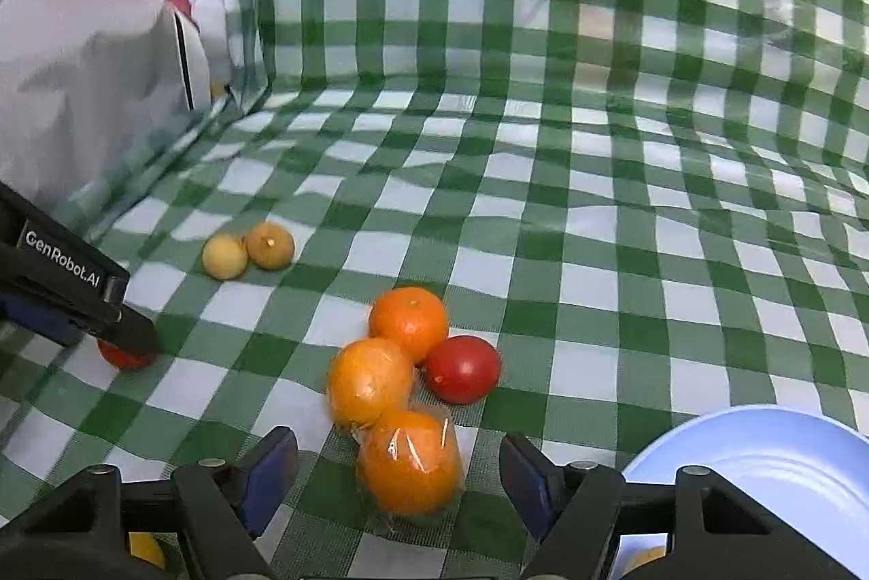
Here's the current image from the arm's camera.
**Question:** Would a 2 cm slot accommodate the red fruit at <462, 366> widthwise?
**Answer:** No.

**Question:** Which one's further back, the green-and-white checked cloth at <642, 114> or the red fruit at <462, 366>?
**Answer:** I'd go with the green-and-white checked cloth.

**Question:** Using depth, how far is the red fruit at <462, 366> from the orange at <412, 316>?
**Answer:** Just about 3.2 cm.

